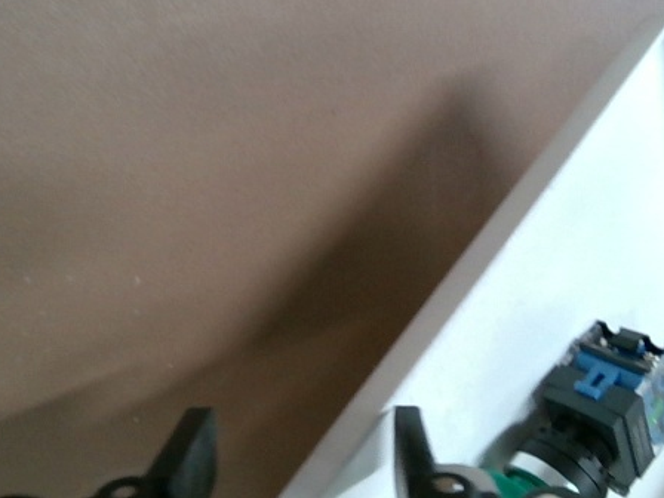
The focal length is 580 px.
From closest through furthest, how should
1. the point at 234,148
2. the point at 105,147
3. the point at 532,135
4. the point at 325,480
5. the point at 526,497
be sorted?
1. the point at 526,497
2. the point at 325,480
3. the point at 105,147
4. the point at 234,148
5. the point at 532,135

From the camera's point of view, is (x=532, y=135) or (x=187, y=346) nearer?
(x=187, y=346)

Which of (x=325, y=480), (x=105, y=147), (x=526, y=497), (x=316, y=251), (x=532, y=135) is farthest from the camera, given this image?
(x=532, y=135)

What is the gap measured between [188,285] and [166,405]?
4.6 cm

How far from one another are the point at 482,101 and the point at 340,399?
0.15m

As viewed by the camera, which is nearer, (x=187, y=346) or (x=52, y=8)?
(x=52, y=8)

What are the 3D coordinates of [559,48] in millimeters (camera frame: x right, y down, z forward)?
(113, -100, 277)

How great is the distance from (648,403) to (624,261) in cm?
5.4

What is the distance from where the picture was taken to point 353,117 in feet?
0.74

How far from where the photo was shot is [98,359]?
0.646 feet

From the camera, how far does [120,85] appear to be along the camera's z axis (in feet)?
0.58

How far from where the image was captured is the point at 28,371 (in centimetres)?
18.6

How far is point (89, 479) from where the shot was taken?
8.12 inches

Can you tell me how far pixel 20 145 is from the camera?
16.8 cm

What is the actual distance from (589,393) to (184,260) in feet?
0.47

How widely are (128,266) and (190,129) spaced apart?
5.0 centimetres

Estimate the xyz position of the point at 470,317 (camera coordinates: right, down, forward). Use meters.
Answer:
(0.043, 0.021, 0.178)

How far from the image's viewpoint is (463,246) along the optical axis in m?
0.28

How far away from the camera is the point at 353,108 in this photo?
225 mm

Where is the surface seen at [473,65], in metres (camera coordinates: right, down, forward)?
(0.063, -0.082, 0.251)

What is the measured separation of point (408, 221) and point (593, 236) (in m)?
0.08

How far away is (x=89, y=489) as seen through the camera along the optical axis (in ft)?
0.68

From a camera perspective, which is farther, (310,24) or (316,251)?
(316,251)
